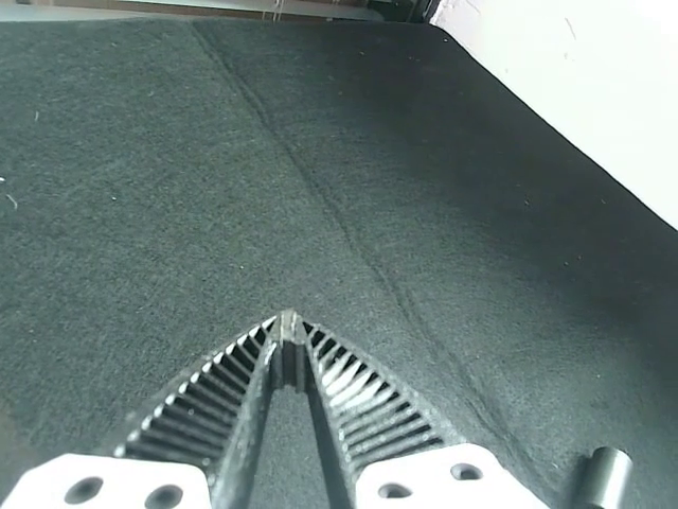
- Range to the black table at [159, 160]? Write numbers in words.
- twenty-six centimetres
- Compute the depth of the surface at [550, 365] in camera coordinates. Write numbers in words.
- twenty-five centimetres
- How far is it from the surface at [493, 103] over to the surface at [195, 335]? Write numbers in words.
- thirty-four centimetres
- Does the surface at [195, 335] fall at a range of less than 30 centimetres from the camera? Reply YES or NO.
- YES
- I'd like the distance from the camera to the surface at [581, 95]. Write numbers in words.
- forty-seven centimetres
